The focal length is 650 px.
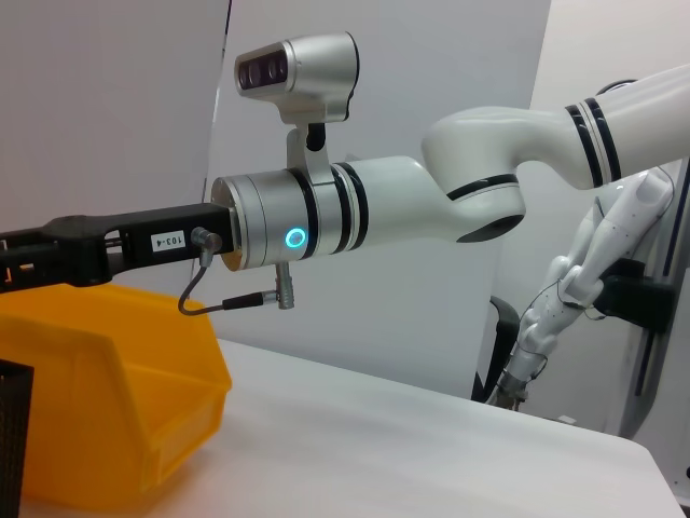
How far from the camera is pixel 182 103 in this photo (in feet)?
2.714

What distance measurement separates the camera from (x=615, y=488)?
24.19 inches

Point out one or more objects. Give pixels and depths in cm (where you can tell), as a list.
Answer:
- trash can (97, 411): 40.6 cm
- pen holder (8, 432)

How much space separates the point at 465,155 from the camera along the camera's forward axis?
541 mm

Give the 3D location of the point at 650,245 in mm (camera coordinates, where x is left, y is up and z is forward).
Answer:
(-906, 47, 1920)

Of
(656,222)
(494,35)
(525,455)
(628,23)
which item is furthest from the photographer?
(628,23)

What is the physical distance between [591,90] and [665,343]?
1.012 m

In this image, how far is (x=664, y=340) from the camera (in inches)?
74.16

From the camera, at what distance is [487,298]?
33.77 inches

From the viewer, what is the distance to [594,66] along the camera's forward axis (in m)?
2.397

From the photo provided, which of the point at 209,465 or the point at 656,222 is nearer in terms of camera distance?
the point at 209,465

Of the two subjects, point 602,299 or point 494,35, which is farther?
point 602,299

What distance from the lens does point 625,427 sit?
1.946m

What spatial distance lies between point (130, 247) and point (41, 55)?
55.0 centimetres

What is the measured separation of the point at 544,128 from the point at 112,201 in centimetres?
56.4

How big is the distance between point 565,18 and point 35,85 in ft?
6.802

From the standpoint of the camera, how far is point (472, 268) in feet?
2.805

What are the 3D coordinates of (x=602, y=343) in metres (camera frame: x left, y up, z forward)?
(-1.006, -0.313, 2.520)
